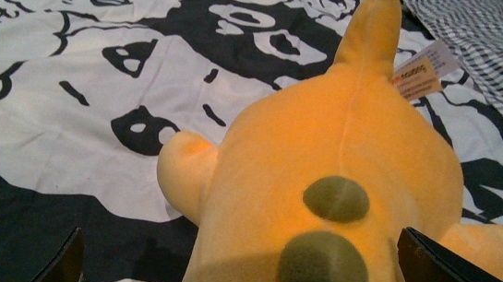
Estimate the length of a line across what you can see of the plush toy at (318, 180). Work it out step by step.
Actual span: about 15.6 cm
Endpoints: (159, 180), (461, 180)
Span in the image = 461 - 159 = 302 px
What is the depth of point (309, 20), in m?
0.696
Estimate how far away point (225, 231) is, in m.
0.121
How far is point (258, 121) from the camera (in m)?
0.180
